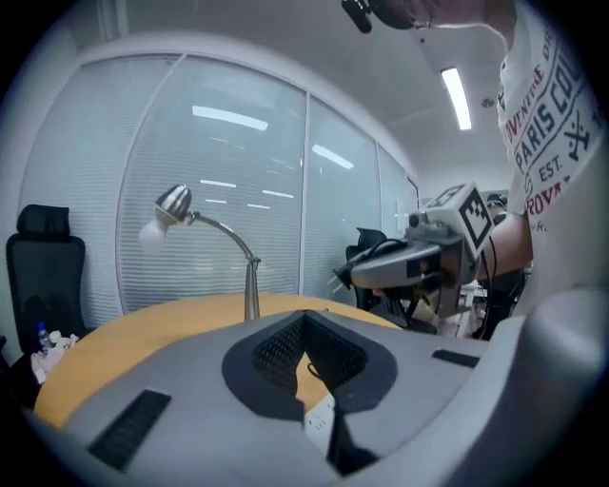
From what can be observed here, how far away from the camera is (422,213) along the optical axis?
162 mm

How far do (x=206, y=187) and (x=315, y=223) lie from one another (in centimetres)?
72.2

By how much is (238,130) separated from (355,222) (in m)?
1.168

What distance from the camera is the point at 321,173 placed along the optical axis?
3.450ft

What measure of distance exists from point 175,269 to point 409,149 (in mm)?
3783

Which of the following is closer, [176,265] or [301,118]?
[176,265]

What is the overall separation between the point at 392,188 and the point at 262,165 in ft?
6.018

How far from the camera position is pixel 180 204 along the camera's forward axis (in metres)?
0.191

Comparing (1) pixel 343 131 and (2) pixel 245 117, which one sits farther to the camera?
(1) pixel 343 131

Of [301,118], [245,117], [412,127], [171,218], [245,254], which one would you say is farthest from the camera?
[412,127]

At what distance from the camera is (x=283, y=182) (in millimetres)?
884

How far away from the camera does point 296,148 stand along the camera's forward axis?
3.042 feet

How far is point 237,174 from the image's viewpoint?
0.728 m

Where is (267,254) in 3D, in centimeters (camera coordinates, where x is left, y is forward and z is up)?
(21.6, 84.2, -7.7)

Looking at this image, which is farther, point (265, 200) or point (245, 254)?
point (265, 200)

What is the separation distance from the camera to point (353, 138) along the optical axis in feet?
4.258

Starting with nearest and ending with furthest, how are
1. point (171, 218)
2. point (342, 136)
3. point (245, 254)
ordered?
1. point (171, 218)
2. point (245, 254)
3. point (342, 136)

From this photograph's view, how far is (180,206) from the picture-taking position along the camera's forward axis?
0.192 meters

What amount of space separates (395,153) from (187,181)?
2.770 m

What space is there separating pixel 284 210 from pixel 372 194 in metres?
1.111

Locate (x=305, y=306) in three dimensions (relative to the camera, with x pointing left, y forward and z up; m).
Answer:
(-0.009, 0.636, -0.305)

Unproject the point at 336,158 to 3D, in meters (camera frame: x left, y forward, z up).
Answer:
(-0.286, 1.148, 0.736)

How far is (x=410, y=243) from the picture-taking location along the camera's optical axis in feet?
0.544
